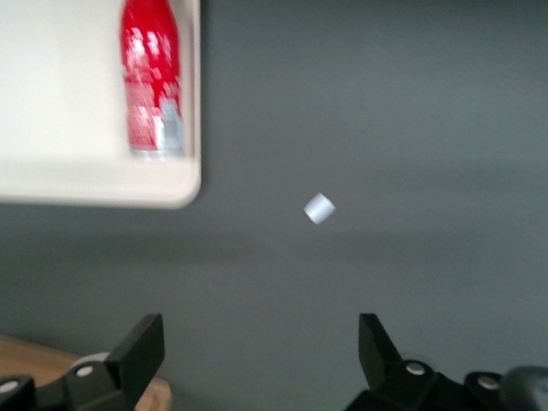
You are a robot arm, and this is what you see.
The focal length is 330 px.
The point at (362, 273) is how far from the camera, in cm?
About 41.7 cm
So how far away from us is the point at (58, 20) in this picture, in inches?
About 12.4 in
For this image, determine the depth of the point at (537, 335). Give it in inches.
About 18.4 in
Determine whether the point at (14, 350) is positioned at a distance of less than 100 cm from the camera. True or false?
True
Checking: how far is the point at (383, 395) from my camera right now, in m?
About 0.079 m
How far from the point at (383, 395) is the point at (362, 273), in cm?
About 35.1 cm
